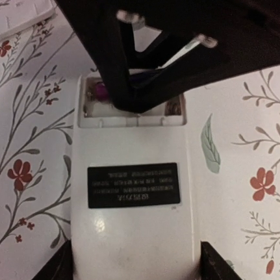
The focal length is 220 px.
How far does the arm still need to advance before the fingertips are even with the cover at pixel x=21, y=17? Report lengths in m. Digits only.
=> 0.092
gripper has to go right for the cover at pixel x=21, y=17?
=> no
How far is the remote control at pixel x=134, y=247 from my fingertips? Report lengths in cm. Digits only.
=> 1.9
